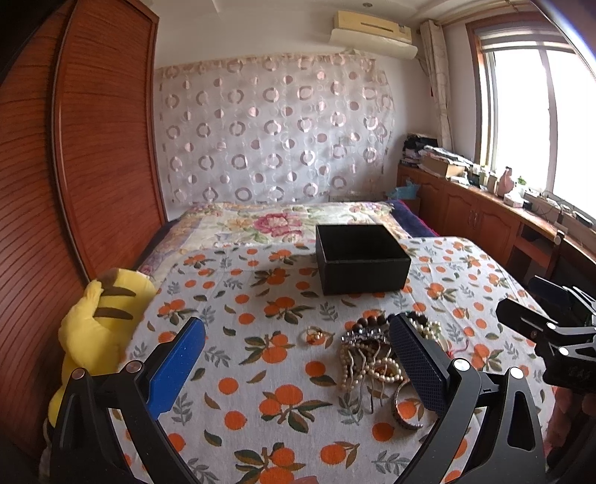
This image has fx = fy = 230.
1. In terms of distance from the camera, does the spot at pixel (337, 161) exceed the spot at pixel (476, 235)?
yes
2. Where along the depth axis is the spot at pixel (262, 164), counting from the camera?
about 2.0m
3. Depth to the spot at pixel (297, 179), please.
about 2.1m
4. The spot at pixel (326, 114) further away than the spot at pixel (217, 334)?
yes
